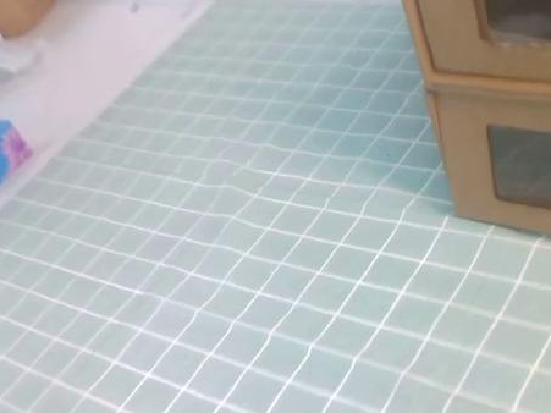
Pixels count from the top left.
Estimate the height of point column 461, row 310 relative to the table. Its height is 0 millimeters.
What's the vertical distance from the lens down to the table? The camera is at 447 millimeters.
